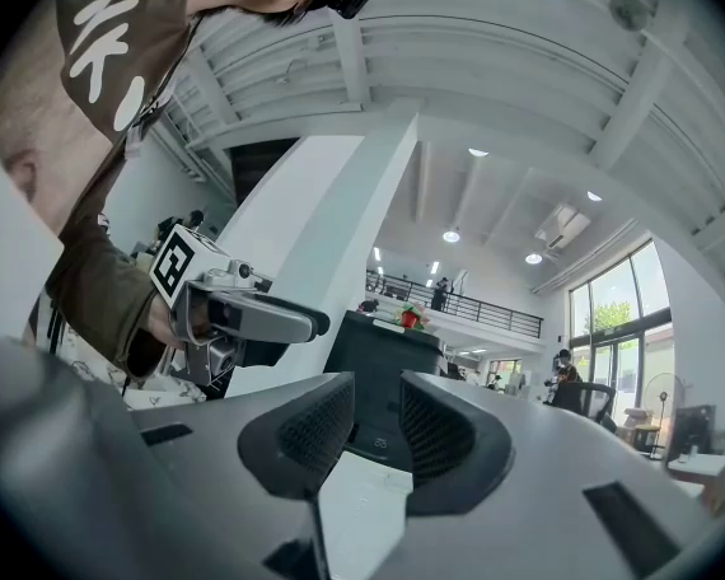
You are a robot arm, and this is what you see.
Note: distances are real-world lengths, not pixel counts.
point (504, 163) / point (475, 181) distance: 1.0 m
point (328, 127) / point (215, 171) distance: 2.6 m
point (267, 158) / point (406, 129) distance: 1.9 m
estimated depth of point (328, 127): 1.3 m
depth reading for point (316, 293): 0.6 m
